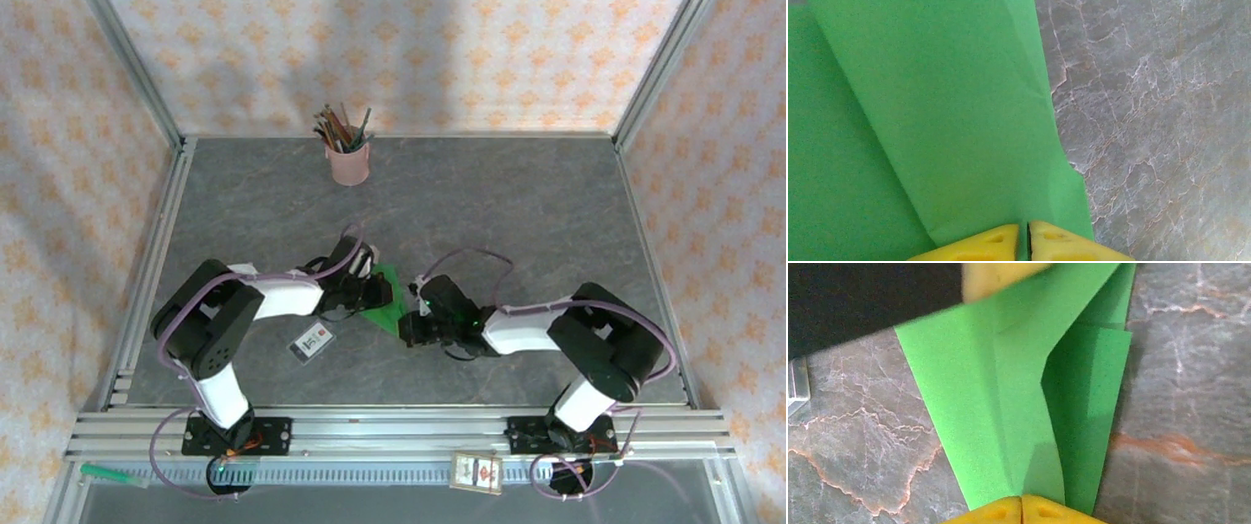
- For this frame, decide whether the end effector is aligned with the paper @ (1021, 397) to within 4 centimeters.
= Yes
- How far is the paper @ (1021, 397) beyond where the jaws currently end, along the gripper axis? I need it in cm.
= 1.5
